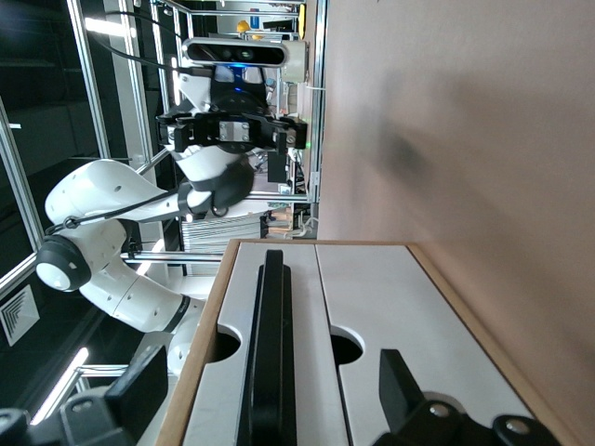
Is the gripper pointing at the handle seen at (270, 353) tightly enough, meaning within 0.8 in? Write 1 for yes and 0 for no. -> 1
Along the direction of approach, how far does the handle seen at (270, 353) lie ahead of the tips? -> 20 mm
